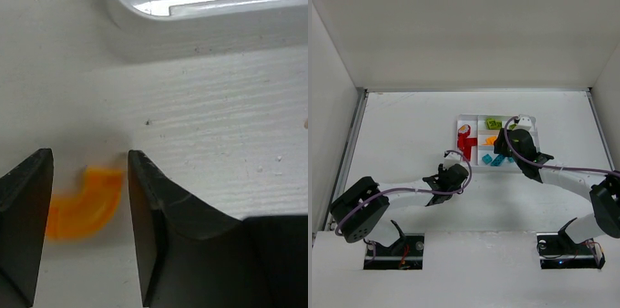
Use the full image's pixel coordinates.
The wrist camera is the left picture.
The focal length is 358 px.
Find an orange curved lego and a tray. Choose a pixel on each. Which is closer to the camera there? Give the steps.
Orange curved lego: pixel (84, 209), depth ≈ 15.6 cm
Tray: pixel (225, 9), depth ≈ 10.7 cm
Comparison: 10.7 < 15.6
Closer: tray
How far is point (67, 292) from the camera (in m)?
0.16
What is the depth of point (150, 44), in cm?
15.2
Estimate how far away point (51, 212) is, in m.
0.16
